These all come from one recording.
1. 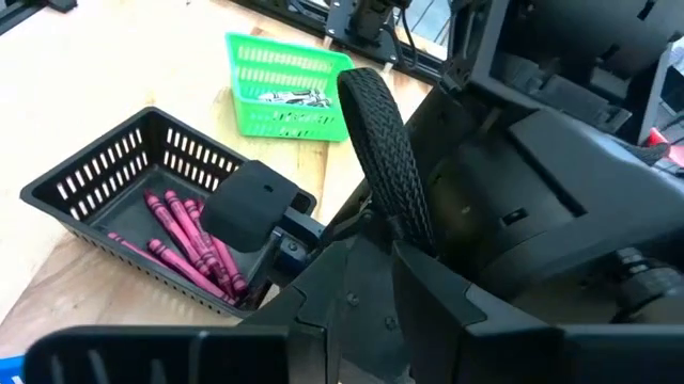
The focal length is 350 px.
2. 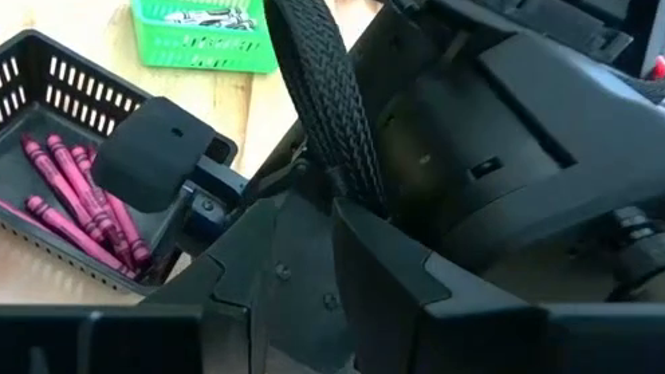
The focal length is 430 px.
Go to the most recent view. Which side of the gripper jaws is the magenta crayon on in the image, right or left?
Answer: Left
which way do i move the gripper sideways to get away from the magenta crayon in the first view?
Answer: Right
